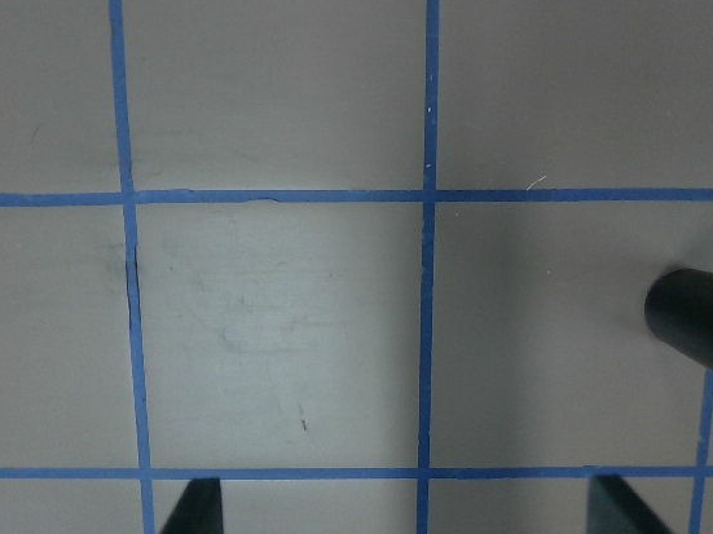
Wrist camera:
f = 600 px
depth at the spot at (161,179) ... 0.476 metres
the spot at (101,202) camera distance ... 0.479 metres
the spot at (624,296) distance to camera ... 0.491 metres
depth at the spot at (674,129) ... 0.470 metres
